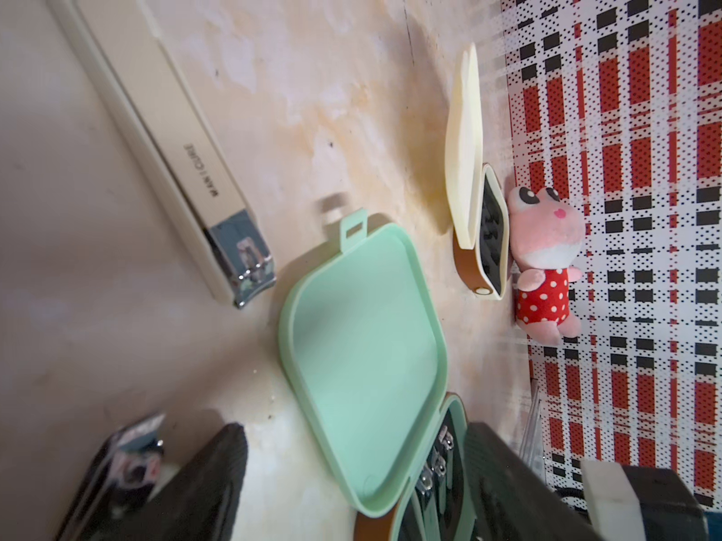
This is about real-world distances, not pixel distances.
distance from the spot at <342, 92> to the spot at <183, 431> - 142 mm.
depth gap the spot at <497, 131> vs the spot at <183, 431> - 318 mm.
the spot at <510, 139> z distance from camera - 468 mm.
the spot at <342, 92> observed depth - 144 mm.
